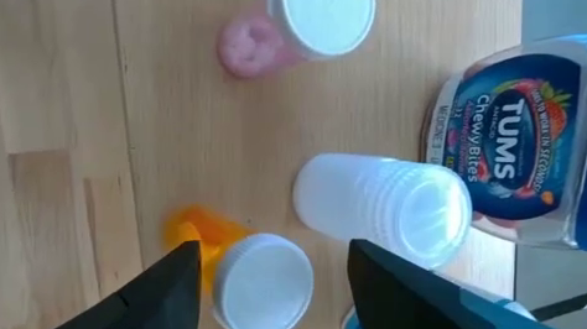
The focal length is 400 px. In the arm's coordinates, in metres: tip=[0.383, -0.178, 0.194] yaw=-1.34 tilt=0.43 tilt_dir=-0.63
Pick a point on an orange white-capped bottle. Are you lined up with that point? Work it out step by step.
Orange white-capped bottle: at (264, 286)
Spot straight below the gripper: (282, 255)
Error right in the image ≈ -0.008 m
Error up in the image ≈ -0.006 m
Image right, in the arm's axes = (cos(yaw), sin(yaw)) = (cos(-1.34), sin(-1.34)) = (0.229, -0.973)
Image up, in the arm's axes = (-sin(yaw), cos(yaw)) = (0.973, 0.229)
Move = error right × image right + error up × image up = -0.008 × (0.229, -0.973) + (-0.006) × (0.973, 0.229) = (-0.008, 0.006) m
Target = tip + move = (0.383, -0.178) + (-0.008, 0.006) = (0.375, -0.172) m
Length of the move = √((-0.008)² + 0.006²) = 0.010 m
Lined up (within 0.02 m)? 0.010 < 0.02, so yes
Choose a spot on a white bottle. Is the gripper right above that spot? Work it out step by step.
White bottle: at (384, 204)
Spot straight below the gripper: (282, 255)
Error right in the image ≈ 0.032 m
Error up in the image ≈ 0.013 m
Image right, in the arm's axes = (cos(yaw), sin(yaw)) = (cos(-1.34), sin(-1.34)) = (0.229, -0.973)
Image up, in the arm's axes = (-sin(yaw), cos(yaw)) = (0.973, 0.229)
Move = error right × image right + error up × image up = 0.032 × (0.229, -0.973) + 0.013 × (0.973, 0.229) = (0.020, -0.028) m
Target = tip + move = (0.383, -0.178) + (0.020, -0.028) = (0.403, -0.206) m
Length of the move = √(0.020² + (-0.028)²) = 0.034 m
Lined up (within 0.02 m)? 0.034 ≥ 0.02, so no
